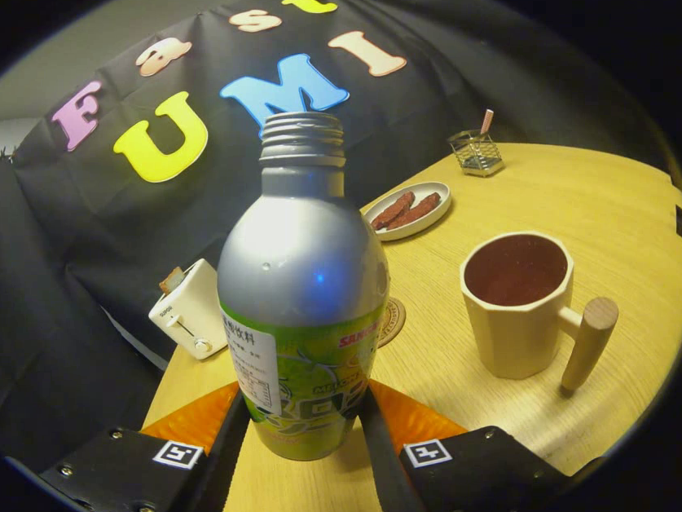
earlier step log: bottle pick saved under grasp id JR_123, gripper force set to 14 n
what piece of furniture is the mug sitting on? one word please table
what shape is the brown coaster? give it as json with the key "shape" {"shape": "round"}
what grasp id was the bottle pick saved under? the bottle pick was saved under grasp id JR_123.
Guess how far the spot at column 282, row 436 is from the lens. ~10.0 cm
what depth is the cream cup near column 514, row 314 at ~11.5 cm
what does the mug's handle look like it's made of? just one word wood
